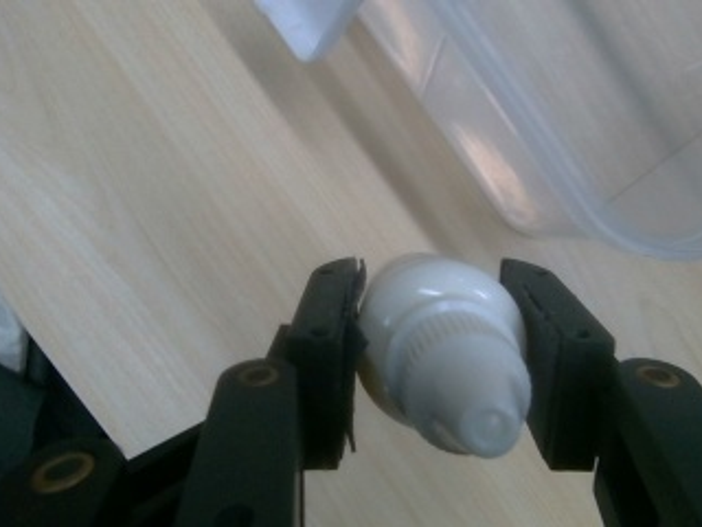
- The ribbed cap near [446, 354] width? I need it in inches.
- Maybe 0.8 in.
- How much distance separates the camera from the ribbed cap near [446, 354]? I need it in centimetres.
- About 7.5 cm.
